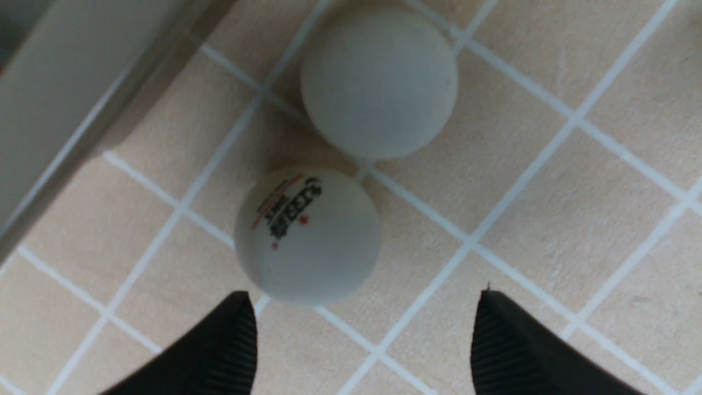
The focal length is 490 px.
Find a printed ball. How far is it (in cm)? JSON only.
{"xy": [307, 236], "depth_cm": 12.2}
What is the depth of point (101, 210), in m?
0.163
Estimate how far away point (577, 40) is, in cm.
14.0
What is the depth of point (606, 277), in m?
0.148
